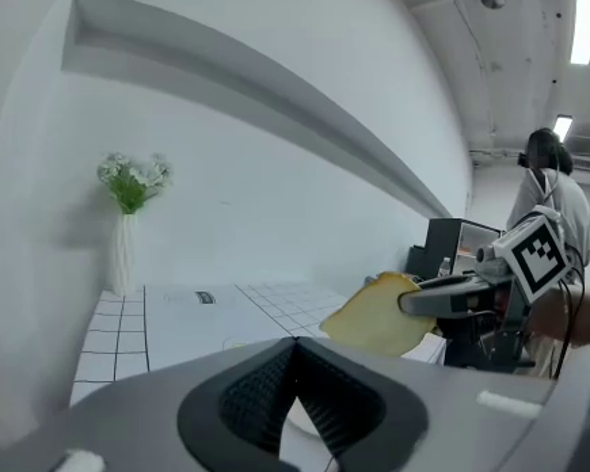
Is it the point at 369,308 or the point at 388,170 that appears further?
the point at 388,170

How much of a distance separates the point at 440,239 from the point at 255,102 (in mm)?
1300

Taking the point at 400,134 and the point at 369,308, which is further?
the point at 400,134

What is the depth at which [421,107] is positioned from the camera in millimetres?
1133

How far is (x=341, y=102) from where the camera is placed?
650 millimetres

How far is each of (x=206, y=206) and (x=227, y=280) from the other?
253mm

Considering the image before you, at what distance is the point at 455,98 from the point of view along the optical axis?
189.1 cm

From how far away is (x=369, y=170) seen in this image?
1038 millimetres

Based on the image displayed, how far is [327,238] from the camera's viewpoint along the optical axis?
3.039 feet

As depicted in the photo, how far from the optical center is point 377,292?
9.42 inches

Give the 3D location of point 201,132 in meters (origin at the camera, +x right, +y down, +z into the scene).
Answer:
(-0.269, -0.300, 0.528)

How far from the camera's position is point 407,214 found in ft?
4.757

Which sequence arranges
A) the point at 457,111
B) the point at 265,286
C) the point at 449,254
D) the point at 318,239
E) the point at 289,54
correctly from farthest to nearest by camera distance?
the point at 457,111 > the point at 449,254 > the point at 318,239 > the point at 265,286 > the point at 289,54

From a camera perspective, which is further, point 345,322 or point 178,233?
point 178,233

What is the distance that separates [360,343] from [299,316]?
1.031 ft

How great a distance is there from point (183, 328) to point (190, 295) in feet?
0.579

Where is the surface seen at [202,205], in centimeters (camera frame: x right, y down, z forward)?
(-27.3, -9.1, 57.7)

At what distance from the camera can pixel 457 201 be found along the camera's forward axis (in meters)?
2.093

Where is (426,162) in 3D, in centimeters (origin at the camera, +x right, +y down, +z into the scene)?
(92.1, -52.6, 125.4)

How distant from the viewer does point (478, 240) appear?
40.22 inches

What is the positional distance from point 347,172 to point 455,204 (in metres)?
1.922

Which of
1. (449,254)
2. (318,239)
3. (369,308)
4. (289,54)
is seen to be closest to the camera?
(369,308)

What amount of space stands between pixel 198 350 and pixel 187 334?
56 millimetres
